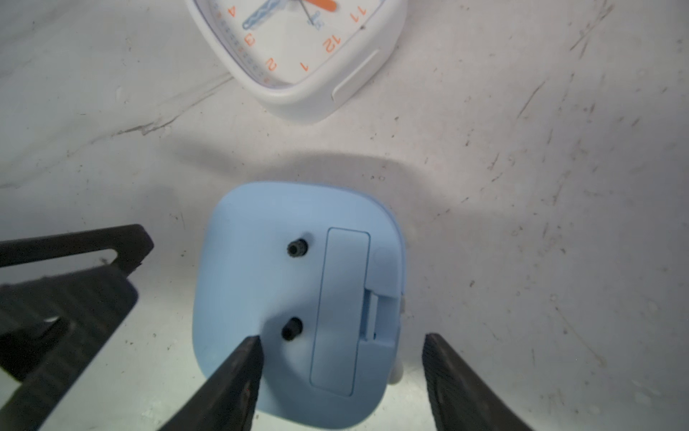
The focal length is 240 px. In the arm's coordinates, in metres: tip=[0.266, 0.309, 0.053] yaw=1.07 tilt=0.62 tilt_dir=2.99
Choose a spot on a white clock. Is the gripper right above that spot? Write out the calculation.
White clock: at (302, 51)
Going straight down, the gripper lands at: (341, 348)
Gap right in the image ≈ -0.020 m
Gap up in the image ≈ 0.122 m
Image right, in the arm's axes = (cos(yaw), sin(yaw)) = (cos(1.07), sin(1.07)) = (0.480, 0.877)
Image up, in the arm's axes = (-sin(yaw), cos(yaw)) = (-0.877, 0.480)
Move = gap right * image right + gap up * image up = -0.020 * (0.480, 0.877) + 0.122 * (-0.877, 0.480) = (-0.117, 0.041) m
Target = tip + move = (0.266, 0.309) + (-0.117, 0.041) = (0.149, 0.350) m
Length of the move = sqrt((-0.117)^2 + 0.041^2) = 0.124 m
Lined up (within 0.02 m)? 0.124 >= 0.02, so no
